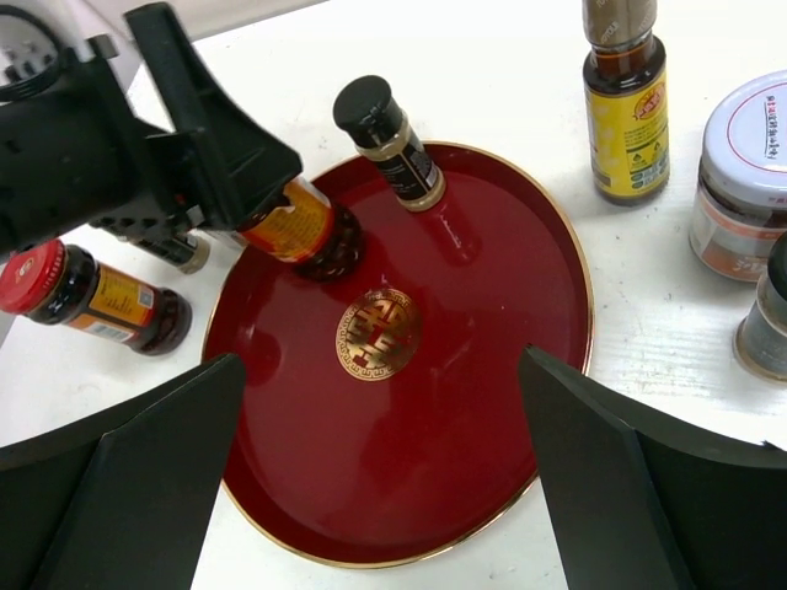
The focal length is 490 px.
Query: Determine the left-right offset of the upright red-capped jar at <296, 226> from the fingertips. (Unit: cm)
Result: Just about 6.0 centimeters left.
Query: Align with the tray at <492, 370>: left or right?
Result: That's right.
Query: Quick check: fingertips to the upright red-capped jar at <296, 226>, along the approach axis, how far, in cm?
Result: Approx. 16.5 centimeters.
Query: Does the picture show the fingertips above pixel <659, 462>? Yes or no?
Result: Yes.
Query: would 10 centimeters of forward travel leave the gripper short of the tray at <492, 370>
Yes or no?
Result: No
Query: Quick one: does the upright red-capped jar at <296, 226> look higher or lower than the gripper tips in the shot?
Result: In the shot, the upright red-capped jar at <296, 226> appears higher than the gripper tips.
